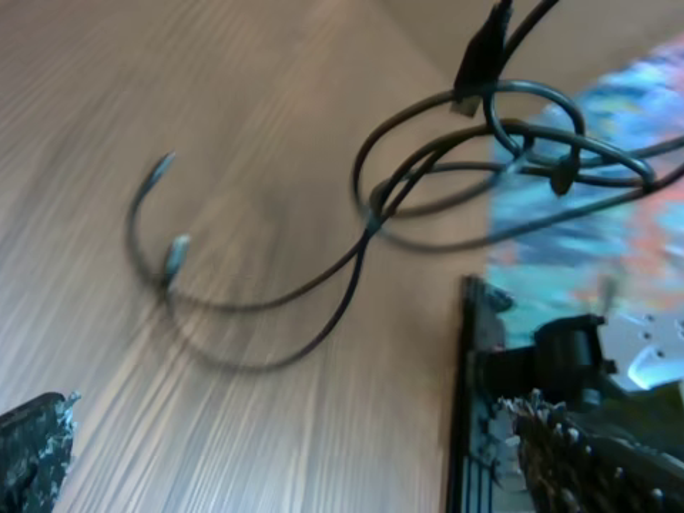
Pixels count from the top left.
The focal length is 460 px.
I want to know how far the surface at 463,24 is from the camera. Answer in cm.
79.8 cm
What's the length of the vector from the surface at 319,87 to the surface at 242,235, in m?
0.261 m
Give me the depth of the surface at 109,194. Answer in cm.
34.0 cm
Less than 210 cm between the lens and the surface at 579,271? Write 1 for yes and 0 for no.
1
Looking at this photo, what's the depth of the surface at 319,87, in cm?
58.3 cm
